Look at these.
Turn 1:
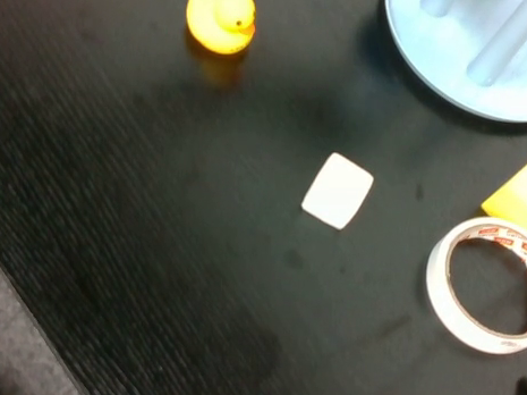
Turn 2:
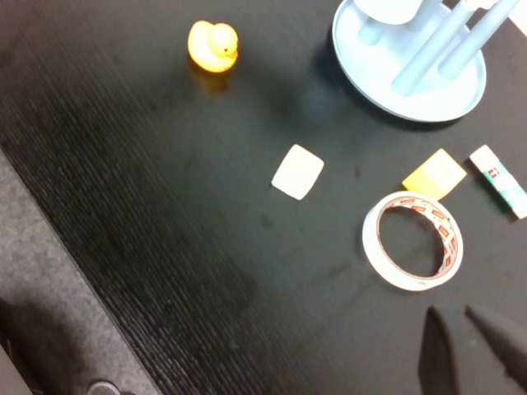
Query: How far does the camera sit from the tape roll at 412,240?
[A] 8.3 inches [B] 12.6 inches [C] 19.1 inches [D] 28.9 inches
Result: [C]
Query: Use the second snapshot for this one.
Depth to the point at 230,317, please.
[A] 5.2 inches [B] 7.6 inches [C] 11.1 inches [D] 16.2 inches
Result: [D]
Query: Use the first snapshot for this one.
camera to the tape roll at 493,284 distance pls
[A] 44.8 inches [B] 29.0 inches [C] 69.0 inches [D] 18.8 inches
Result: [D]
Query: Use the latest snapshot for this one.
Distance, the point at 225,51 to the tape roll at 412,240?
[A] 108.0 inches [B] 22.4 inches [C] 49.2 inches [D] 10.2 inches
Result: [D]
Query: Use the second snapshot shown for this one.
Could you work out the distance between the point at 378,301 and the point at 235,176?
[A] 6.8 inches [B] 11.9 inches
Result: [A]
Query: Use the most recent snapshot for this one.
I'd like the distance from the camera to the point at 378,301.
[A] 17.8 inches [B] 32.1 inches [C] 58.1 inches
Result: [A]
